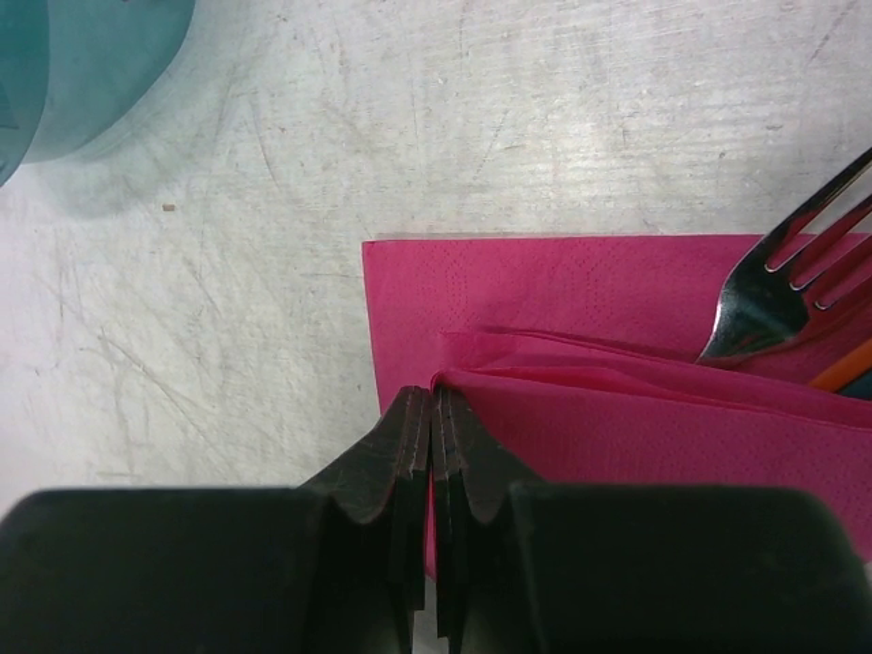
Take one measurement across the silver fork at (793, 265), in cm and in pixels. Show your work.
Actual size ≈ 2.5 cm
Edge pixels: (768, 235), (840, 320)
Apparent size = √((840 − 768)² + (320 − 235)²) = 111 px
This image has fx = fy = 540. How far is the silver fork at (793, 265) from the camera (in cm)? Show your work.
Depth = focal length × actual size / apparent size = 540 × 2.5 / 111 = 12.2 cm
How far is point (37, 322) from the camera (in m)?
0.38
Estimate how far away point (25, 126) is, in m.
0.19
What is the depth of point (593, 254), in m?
0.15
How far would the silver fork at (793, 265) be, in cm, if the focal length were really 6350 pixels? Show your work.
Depth = focal length × actual size / apparent size = 6350 × 2.5 / 111 = 143.0 cm
